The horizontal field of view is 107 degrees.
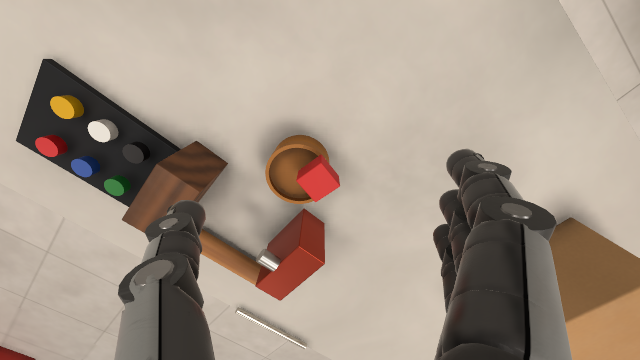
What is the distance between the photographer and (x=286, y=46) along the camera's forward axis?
378 mm

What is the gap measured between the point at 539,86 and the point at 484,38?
0.133m

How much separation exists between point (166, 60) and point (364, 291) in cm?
64.8

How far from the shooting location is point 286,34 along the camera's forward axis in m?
0.371

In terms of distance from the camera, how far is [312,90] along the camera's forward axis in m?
0.406

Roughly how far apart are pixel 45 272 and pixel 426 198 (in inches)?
99.76

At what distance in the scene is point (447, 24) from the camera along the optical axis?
0.363 m

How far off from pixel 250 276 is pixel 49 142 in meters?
0.442

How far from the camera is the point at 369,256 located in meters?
0.564

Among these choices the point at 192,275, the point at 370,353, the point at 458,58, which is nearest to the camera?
the point at 192,275

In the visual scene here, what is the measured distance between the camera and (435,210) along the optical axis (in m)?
0.507

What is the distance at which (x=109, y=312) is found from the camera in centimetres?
185.3

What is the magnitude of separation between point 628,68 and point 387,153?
149.9 centimetres

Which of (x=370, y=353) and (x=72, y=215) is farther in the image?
(x=370, y=353)

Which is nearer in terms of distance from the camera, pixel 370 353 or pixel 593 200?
pixel 593 200

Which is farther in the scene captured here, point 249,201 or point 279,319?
point 279,319

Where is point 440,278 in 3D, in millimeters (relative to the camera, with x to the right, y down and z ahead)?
(301, 246, 593)

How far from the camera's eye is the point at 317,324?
67.4 centimetres

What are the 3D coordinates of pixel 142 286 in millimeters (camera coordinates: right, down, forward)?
(-58, 35, 77)

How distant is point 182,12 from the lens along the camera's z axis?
0.360 m

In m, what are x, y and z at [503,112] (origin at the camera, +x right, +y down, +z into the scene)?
(0.323, -0.119, 0.419)

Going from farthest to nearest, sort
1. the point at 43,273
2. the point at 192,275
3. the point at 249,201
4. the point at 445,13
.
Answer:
the point at 43,273 > the point at 249,201 > the point at 445,13 > the point at 192,275

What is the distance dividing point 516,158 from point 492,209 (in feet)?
1.665
